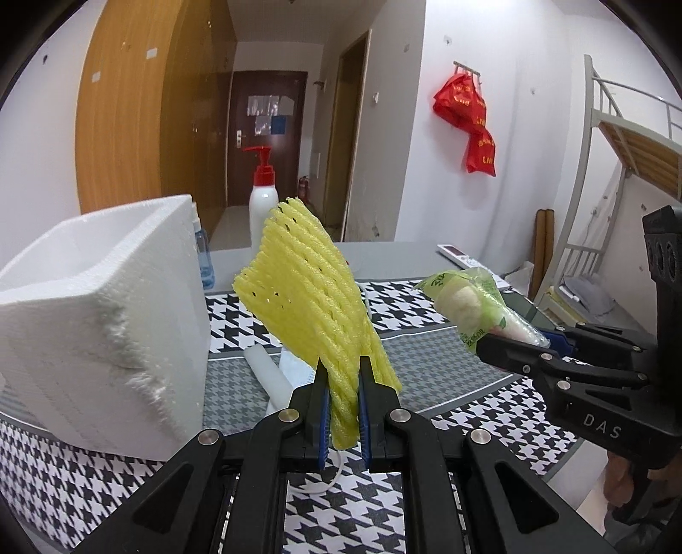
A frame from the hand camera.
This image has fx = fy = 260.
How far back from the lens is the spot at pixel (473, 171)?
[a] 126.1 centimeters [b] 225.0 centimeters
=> a
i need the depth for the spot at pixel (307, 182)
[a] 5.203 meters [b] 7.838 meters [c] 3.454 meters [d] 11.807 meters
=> c
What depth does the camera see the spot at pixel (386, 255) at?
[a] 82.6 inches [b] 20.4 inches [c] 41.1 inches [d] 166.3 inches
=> b
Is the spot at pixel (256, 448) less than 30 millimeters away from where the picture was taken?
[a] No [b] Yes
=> a
